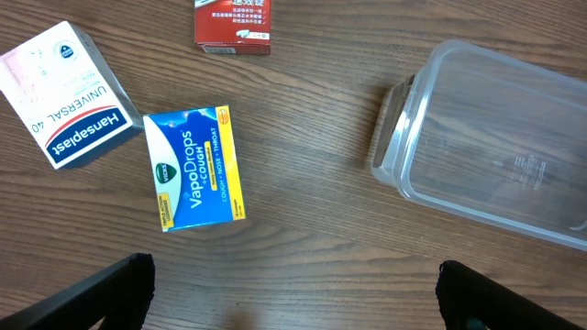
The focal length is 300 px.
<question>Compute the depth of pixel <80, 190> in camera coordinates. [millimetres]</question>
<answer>299 mm</answer>
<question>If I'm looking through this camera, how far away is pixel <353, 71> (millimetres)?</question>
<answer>324 mm</answer>
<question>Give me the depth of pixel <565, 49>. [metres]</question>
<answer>0.349 m</answer>
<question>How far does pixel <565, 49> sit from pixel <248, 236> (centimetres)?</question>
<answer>42.8 cm</answer>
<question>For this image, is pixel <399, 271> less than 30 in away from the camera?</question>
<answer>yes</answer>
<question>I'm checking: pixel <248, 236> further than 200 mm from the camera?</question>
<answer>yes</answer>
